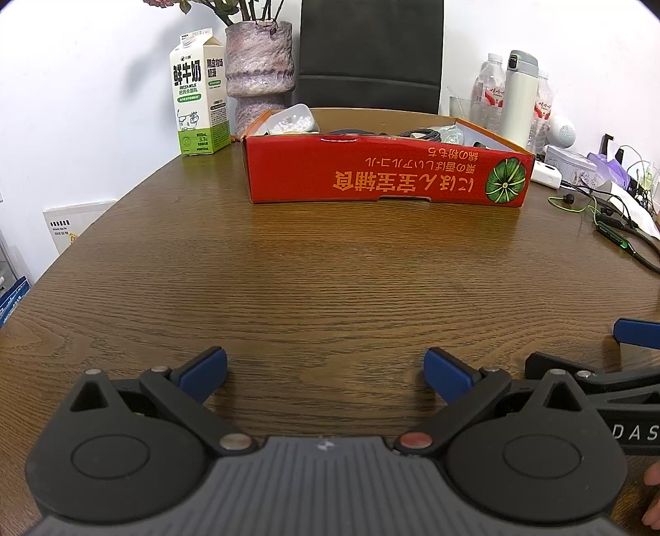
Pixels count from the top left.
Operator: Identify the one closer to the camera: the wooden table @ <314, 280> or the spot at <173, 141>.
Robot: the wooden table @ <314, 280>
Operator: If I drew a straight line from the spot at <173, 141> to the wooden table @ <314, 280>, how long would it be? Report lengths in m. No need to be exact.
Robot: 0.66 m
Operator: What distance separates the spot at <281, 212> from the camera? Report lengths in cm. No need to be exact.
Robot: 30 cm
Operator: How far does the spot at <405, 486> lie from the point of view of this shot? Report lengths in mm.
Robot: 46 mm
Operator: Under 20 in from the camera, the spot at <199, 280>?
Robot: yes
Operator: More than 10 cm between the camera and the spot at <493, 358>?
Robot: yes
